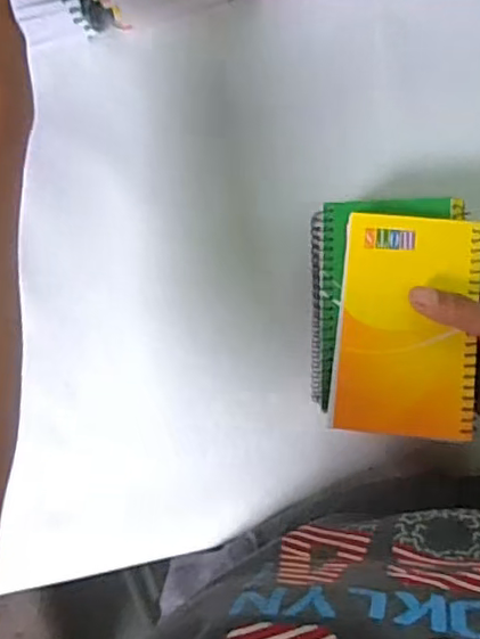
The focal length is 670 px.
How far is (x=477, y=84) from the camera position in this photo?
1.494 ft

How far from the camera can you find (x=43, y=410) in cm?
49.5

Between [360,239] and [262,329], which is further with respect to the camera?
[262,329]

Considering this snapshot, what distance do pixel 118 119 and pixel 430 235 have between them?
0.251 meters

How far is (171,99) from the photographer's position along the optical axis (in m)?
0.496

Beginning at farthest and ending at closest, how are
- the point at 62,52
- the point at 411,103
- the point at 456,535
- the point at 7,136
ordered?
the point at 62,52 → the point at 411,103 → the point at 7,136 → the point at 456,535

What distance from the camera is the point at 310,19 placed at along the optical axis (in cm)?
47.8

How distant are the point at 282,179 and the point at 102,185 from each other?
0.132m

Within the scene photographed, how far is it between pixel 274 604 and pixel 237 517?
21.8 cm

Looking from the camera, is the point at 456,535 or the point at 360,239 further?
the point at 360,239

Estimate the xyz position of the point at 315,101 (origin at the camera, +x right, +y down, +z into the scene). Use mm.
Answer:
(55, -155, 476)

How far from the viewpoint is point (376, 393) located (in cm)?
37.8

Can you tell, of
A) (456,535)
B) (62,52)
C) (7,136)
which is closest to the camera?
(456,535)

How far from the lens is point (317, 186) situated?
47.5cm

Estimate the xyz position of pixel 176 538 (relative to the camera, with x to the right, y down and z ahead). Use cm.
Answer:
(-4.2, 15.0, 47.0)

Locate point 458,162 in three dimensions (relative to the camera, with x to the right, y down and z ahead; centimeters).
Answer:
(15.4, -11.1, 45.8)

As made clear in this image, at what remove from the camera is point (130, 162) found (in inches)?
19.82

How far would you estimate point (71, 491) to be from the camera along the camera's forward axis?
485 millimetres

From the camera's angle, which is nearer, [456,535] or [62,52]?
[456,535]

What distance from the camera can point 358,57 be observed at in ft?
1.544

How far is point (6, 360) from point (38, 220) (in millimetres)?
170

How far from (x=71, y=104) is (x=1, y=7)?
0.130 meters

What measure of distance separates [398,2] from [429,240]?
19.1cm
